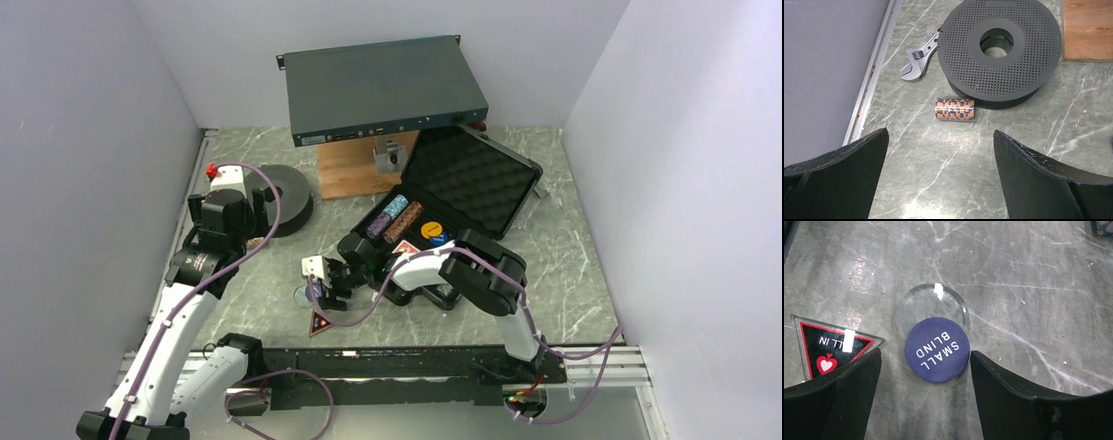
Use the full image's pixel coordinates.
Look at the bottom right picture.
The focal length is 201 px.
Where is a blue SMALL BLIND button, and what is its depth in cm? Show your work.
Pixel: (937, 350)
Endpoints: (937, 317), (937, 382)
Span in the image = 382 - 317 = 65 px
Physical span: about 4.7 cm
Distance from the camera = focal length * physical span / span in the image = 201 * 4.7 / 65 = 14.5 cm
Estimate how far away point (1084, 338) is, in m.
0.174
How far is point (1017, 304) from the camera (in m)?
0.174
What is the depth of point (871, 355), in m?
0.131
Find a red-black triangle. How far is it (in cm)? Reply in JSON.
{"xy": [827, 352], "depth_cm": 14.6}
